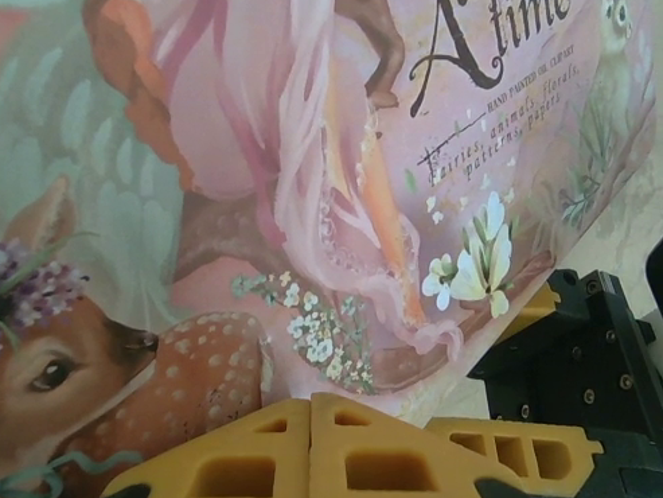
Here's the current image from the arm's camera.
1. Checking: how far is pixel [336, 360] from my camera right now?
A: 0.147 m B: 0.102 m
B: 0.102 m
2. Tell me how far into the scene pixel [54, 221] sits, measured from the camera.
A: 0.038 m B: 0.062 m
B: 0.062 m
3. How far does pixel [160, 267] lie from the point of view of this shot?
A: 0.073 m B: 0.039 m C: 0.138 m
A: 0.073 m
